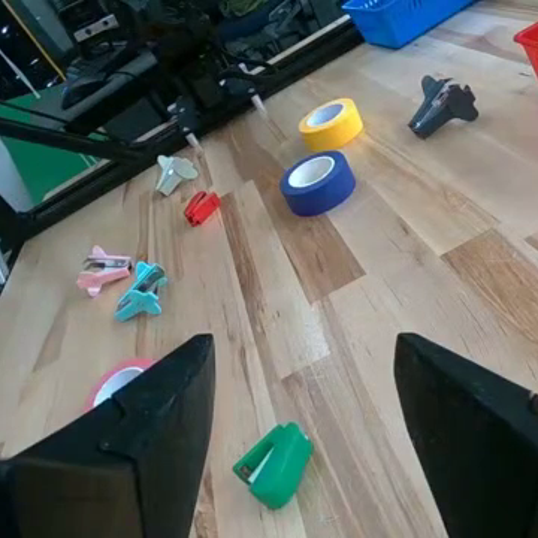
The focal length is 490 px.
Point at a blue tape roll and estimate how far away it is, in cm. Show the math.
Location: (319, 181)
Opposite edges: (285, 199), (348, 168)
Apparent span = sqrt((348 - 285)**2 + (199 - 168)**2) = 70 px
True span ~ 5.8 cm
Distance from the camera = focal length * true span / apparent span = 490 * 5.8 / 70 = 40.6 cm
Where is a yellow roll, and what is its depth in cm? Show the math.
Location: (332, 124)
Opposite edges: (303, 140), (358, 112)
Apparent span = sqrt((358 - 303)**2 + (140 - 112)**2) = 62 px
True span ~ 6.0 cm
Distance from the camera = focal length * true span / apparent span = 490 * 6.0 / 62 = 47.4 cm
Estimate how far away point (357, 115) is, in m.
0.487
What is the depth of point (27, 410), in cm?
40.1
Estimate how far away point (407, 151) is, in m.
0.416
